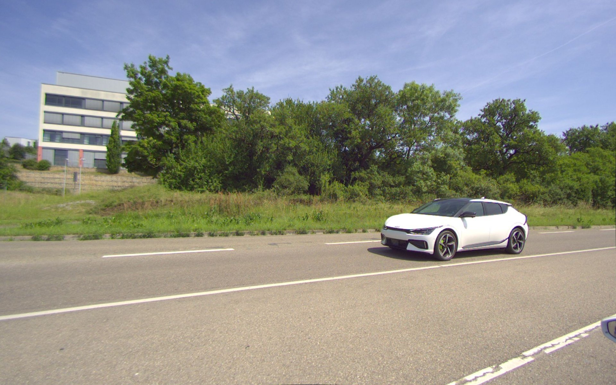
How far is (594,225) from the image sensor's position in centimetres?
1920

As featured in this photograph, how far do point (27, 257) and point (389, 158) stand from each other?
28690 mm

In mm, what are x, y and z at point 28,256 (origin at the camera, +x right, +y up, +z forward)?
(-6222, -1298, 6963)

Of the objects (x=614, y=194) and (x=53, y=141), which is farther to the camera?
(x=53, y=141)

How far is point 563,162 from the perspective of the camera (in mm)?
34449

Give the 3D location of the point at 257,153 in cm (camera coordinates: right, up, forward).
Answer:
(-449, 338, 2672)

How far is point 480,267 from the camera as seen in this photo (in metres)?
6.88

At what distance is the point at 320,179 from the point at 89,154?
73.4 meters

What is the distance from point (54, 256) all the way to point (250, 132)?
74.5 feet

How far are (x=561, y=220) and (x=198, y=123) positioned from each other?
98.8 ft

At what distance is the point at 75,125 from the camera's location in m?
73.6

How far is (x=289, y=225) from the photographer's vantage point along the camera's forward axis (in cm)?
1317

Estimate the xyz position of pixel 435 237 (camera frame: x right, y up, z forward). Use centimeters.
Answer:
(314, -102, 791)

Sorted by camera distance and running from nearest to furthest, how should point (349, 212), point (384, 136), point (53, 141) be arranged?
point (349, 212) → point (384, 136) → point (53, 141)

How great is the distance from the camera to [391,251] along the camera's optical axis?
338 inches

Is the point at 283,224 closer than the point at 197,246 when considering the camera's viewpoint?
No

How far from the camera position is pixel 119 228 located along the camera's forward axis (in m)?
10.7

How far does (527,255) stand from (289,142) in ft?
62.2

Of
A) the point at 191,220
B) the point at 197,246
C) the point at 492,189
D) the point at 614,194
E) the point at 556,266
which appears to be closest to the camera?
the point at 556,266

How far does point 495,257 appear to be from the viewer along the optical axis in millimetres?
8067

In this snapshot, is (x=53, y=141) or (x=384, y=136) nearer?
(x=384, y=136)

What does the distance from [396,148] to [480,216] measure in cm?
2359

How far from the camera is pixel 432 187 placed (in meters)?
29.8
